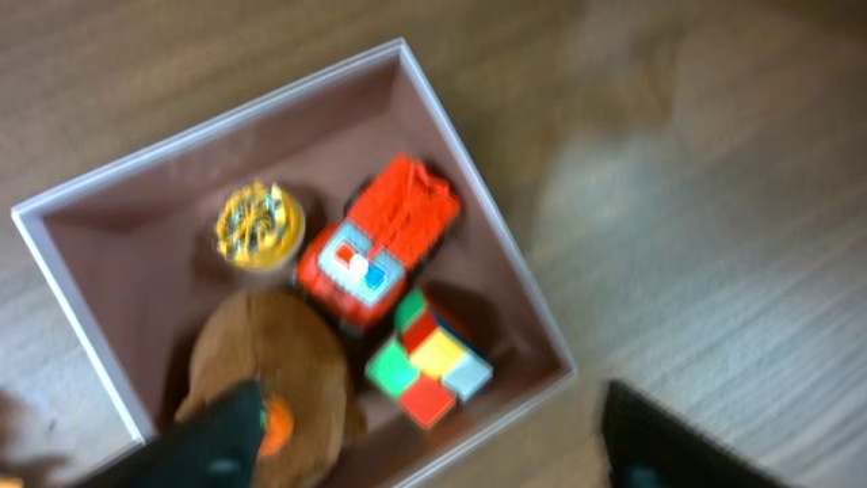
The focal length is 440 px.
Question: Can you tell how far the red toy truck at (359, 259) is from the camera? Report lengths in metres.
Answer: 0.230

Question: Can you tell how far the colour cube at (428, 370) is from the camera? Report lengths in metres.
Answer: 0.241

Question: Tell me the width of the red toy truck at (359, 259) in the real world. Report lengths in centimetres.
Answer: 4.6

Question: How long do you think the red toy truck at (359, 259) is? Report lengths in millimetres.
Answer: 92

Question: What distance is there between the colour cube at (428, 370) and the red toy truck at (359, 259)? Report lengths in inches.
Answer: 2.8

